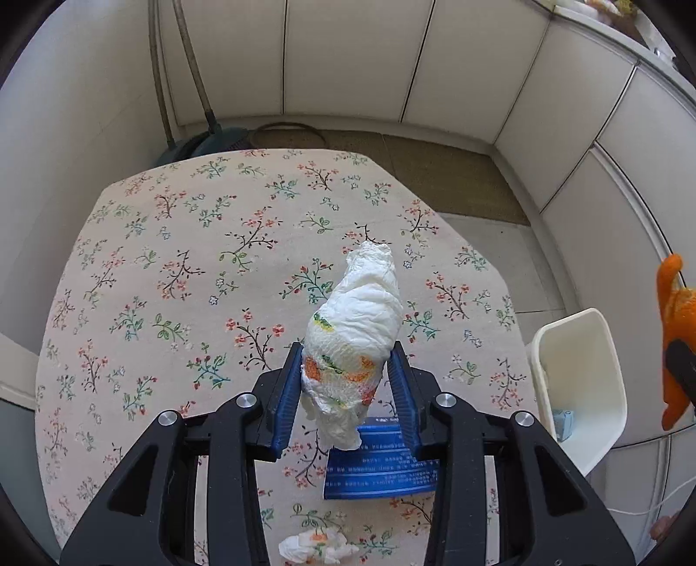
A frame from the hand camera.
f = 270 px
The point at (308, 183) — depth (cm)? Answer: 31.1 centimetres
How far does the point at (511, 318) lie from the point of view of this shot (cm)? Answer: 26.8 centimetres
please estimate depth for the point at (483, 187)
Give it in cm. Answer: 80.7 centimetres
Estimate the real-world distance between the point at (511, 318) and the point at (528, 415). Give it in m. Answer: 0.247 metres
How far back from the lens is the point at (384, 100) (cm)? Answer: 72.1 centimetres
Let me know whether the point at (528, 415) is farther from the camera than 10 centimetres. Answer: No
